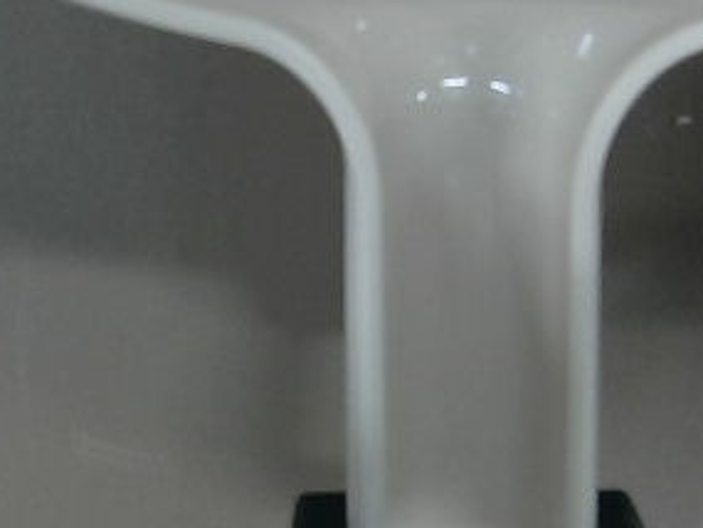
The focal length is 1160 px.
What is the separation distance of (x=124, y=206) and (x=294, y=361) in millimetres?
43

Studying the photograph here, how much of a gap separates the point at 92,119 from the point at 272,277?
4.3 centimetres

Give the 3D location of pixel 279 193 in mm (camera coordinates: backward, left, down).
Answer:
(-210, 13, -13)

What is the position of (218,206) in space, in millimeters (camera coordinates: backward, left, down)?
(-211, 24, -11)

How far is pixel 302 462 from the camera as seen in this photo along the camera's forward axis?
0.227m

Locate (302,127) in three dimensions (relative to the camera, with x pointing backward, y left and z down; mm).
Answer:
(-205, 9, -24)

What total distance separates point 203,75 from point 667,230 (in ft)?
0.287

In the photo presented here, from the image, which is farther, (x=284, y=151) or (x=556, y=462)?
(x=284, y=151)

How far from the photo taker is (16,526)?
0.771 ft

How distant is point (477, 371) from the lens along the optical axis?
0.154m

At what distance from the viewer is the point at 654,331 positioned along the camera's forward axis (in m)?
0.214

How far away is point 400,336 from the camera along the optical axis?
0.153 m

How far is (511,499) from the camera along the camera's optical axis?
15.3 cm

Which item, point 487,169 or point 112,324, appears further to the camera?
point 112,324

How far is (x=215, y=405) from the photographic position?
0.735 feet

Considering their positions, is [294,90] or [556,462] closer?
[556,462]

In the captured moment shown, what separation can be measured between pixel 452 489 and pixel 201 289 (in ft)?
0.260

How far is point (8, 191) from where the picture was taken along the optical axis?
21.2cm

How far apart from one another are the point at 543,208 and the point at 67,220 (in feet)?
0.324

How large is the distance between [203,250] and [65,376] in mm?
38

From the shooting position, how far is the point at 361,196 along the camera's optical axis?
0.487ft
